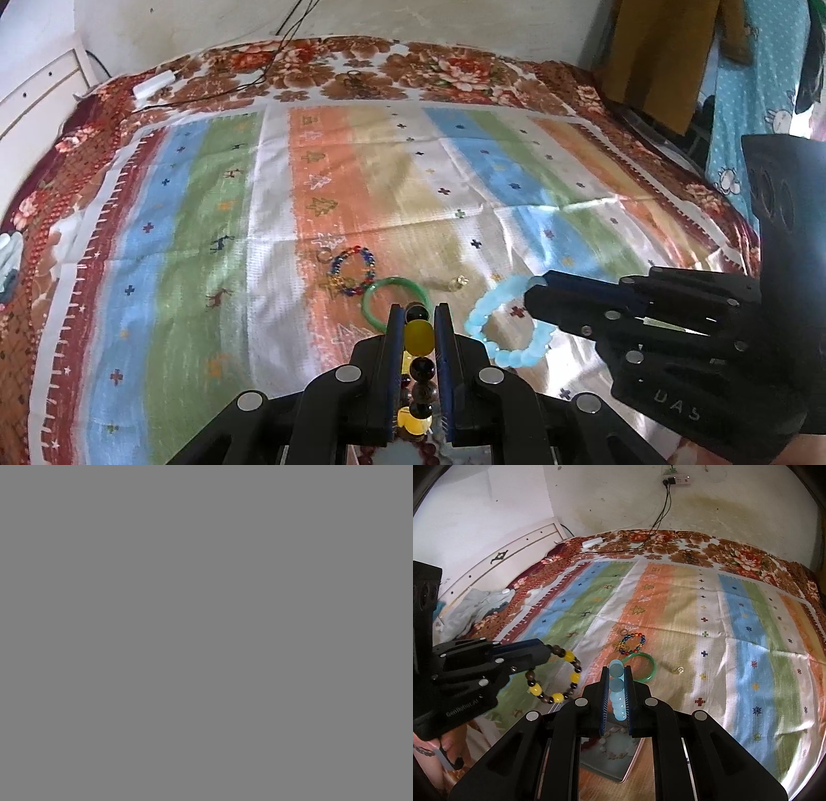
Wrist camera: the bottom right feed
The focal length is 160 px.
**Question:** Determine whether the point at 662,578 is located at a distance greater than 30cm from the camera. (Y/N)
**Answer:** Y

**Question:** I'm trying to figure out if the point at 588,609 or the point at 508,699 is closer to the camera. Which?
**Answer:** Looks like the point at 508,699.

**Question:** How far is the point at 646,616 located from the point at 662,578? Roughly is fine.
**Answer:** I'd say 23cm.

